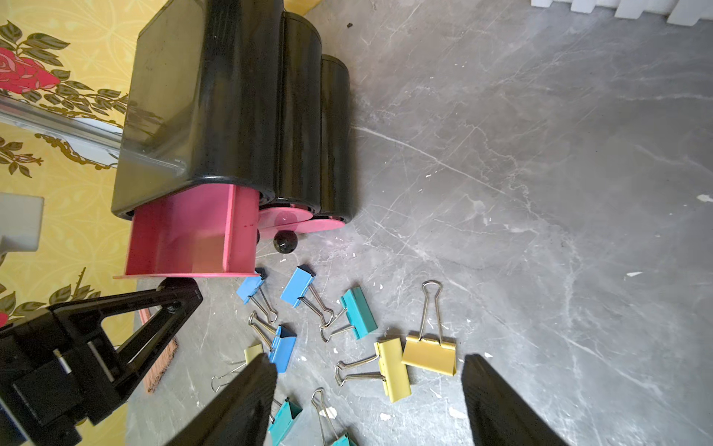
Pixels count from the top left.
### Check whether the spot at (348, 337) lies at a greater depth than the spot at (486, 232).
Yes.

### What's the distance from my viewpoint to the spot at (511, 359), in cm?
22.7 cm.

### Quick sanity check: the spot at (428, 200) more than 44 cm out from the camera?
No.

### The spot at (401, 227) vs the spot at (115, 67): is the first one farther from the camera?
No.

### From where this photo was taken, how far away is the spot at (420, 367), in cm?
25.1 cm.

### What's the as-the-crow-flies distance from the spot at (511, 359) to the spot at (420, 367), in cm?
8.3 cm.

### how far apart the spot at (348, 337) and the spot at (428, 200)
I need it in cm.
18.2 cm.

